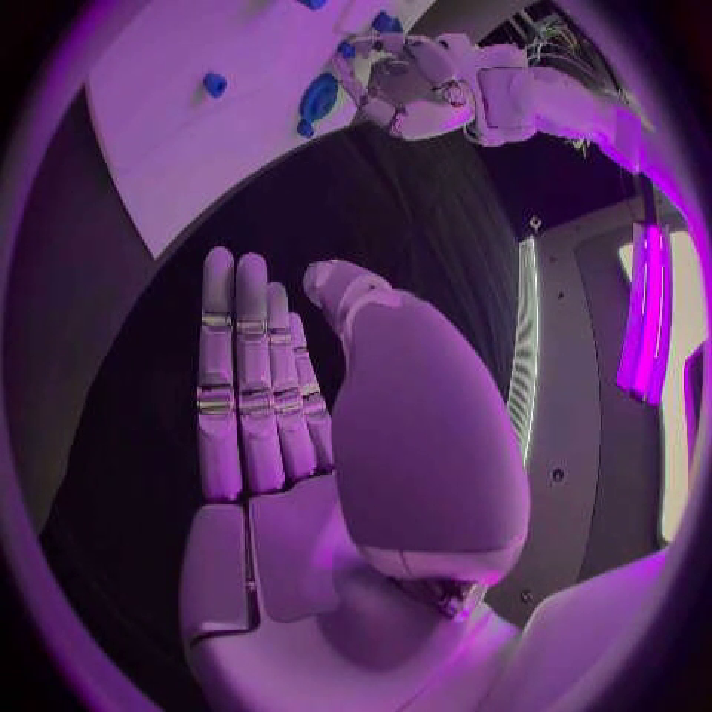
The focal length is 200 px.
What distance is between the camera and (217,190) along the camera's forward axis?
0.579ft

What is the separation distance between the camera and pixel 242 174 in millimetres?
193
